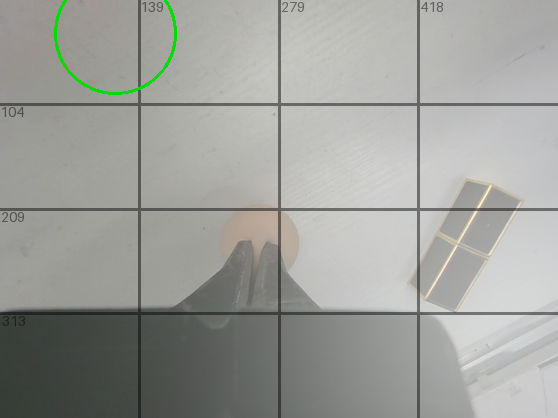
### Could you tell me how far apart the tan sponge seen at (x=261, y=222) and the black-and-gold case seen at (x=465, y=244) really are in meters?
The distance is about 0.114 m.

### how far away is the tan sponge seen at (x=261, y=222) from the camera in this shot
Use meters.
Estimated at 0.181 m.

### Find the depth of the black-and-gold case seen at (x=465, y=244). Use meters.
About 0.190 m from the camera.

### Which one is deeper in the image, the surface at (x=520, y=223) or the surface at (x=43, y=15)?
The more distant is the surface at (x=520, y=223).

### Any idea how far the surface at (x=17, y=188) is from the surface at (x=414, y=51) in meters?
Roughly 0.233 m in a straight line.

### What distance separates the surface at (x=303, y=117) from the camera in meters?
The depth is 0.190 m.

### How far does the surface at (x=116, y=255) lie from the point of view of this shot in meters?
It's 0.202 m away.

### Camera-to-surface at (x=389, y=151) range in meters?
Maybe 0.197 m.

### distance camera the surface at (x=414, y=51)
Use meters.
It's roughly 0.186 m from the lens.

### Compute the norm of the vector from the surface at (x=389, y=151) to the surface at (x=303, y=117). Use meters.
That's roughly 0.054 m.

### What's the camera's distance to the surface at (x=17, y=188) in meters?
It's about 0.189 m away.

